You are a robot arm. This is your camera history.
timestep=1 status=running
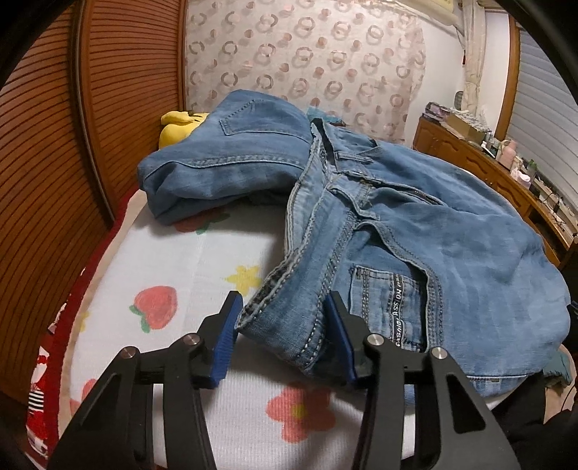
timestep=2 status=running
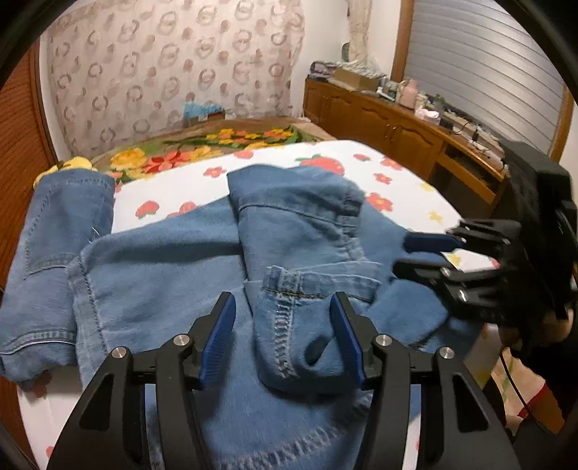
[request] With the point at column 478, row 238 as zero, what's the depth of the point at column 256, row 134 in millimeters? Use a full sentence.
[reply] Seen from the camera, the point at column 256, row 134 lies further off than the point at column 478, row 238 by about 894 millimetres.
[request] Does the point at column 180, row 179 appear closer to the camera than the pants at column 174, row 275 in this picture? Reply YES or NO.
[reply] NO
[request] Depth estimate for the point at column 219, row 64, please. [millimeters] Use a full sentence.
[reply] From where the picture was taken, the point at column 219, row 64 is about 1280 millimetres away.
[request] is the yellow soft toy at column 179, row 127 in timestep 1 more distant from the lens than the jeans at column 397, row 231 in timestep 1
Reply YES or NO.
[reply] YES
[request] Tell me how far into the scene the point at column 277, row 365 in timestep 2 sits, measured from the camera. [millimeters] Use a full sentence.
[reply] Seen from the camera, the point at column 277, row 365 in timestep 2 lies at a depth of 99 millimetres.
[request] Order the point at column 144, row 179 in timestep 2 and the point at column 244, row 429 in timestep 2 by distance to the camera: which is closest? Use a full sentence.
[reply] The point at column 144, row 179 in timestep 2 and the point at column 244, row 429 in timestep 2 differ in depth, and the closer of them is the point at column 244, row 429 in timestep 2.
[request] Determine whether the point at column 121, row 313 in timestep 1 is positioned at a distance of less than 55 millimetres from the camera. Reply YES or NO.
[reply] NO
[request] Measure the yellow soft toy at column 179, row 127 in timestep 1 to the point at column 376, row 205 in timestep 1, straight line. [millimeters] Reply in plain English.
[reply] Straight-line distance, the yellow soft toy at column 179, row 127 in timestep 1 to the point at column 376, row 205 in timestep 1: 819 millimetres.
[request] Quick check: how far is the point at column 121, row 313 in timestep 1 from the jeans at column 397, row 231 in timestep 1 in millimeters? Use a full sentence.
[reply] The Euclidean distance from the point at column 121, row 313 in timestep 1 to the jeans at column 397, row 231 in timestep 1 measures 218 millimetres.
